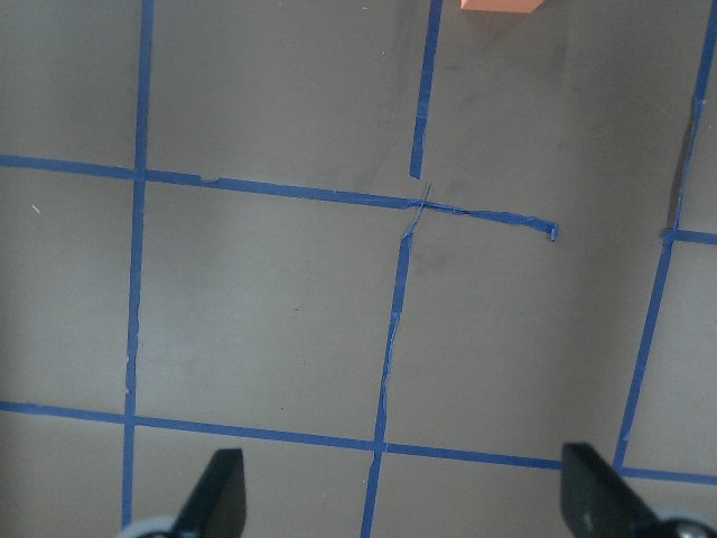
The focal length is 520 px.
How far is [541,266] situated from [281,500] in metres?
0.34

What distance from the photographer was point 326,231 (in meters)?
0.47

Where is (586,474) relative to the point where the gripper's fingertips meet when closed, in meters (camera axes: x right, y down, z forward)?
(0.044, -0.007, -0.032)

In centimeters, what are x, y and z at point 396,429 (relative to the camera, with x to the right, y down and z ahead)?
(3.5, 15.3, 50.2)

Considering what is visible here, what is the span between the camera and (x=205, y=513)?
112 millimetres

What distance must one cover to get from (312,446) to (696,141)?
44.6cm

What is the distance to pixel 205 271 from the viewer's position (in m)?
0.48

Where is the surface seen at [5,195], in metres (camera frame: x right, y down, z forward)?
(-0.319, -0.068, 0.465)

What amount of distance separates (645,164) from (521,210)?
0.11 meters

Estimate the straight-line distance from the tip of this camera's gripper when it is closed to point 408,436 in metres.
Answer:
0.36

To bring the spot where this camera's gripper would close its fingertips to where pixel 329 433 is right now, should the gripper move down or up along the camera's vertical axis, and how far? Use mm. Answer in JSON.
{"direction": "down", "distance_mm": 99}

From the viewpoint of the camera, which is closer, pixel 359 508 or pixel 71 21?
pixel 71 21

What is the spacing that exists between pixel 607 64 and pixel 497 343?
260 millimetres

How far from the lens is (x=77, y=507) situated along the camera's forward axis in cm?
52.2

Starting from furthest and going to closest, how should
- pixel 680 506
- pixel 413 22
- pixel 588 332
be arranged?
pixel 680 506 → pixel 588 332 → pixel 413 22

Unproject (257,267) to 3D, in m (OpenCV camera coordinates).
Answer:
(-0.094, -0.003, 0.475)

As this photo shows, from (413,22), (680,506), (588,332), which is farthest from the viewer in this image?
(680,506)

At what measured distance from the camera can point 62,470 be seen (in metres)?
0.51

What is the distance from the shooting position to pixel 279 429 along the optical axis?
504 millimetres

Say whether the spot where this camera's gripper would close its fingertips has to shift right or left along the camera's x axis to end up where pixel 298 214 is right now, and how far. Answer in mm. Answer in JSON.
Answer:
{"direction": "left", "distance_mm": 67}

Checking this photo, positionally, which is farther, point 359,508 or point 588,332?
point 359,508

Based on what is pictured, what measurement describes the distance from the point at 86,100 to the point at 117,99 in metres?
0.03

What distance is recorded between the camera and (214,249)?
47.2 cm

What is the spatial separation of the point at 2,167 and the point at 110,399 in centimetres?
23.3

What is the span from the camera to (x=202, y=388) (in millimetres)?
497

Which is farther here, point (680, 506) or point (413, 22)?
point (680, 506)

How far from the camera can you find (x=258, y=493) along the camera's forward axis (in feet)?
1.69
